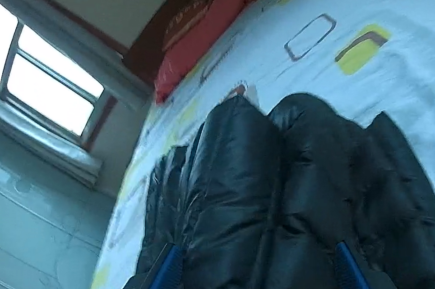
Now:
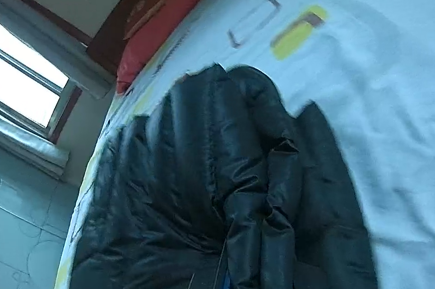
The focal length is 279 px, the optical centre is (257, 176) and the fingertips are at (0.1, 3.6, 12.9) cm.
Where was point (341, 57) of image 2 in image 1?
[409, 74]
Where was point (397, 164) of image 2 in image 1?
out of view
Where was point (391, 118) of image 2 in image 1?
out of view
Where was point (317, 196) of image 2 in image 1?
[400, 194]
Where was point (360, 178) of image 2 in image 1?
out of view
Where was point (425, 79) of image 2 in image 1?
out of view
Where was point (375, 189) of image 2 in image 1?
out of view
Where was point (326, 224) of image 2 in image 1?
[411, 217]
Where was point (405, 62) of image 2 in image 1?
out of view
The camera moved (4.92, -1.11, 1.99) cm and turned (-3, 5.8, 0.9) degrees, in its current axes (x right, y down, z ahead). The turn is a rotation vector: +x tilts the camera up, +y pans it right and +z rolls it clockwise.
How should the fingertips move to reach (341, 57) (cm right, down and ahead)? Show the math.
Match in image 1: (409, 74)
Lens distortion: too large to triangulate
Estimated depth ≈ 21.5 cm
Right of the camera ≈ 7.2 cm
Down from the camera ≈ -10.2 cm
From the fingertips = (right, down, depth) - fingertips = (7.2, -10.2, 21.5) - (0.1, 3.6, 12.9) = (7.1, -13.8, 8.6) cm
Between the fingers? no
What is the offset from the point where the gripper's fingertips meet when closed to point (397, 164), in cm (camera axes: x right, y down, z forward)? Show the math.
Match in image 1: out of view, so can't triangulate
Estimated depth ≈ 14.5 cm
Right of the camera ≈ 8.0 cm
Down from the camera ≈ -0.7 cm
From the fingertips = (right, down, depth) - fingertips = (8.0, -0.7, 14.5) - (0.1, 3.6, 12.9) = (7.9, -4.3, 1.6) cm
Between the fingers? no
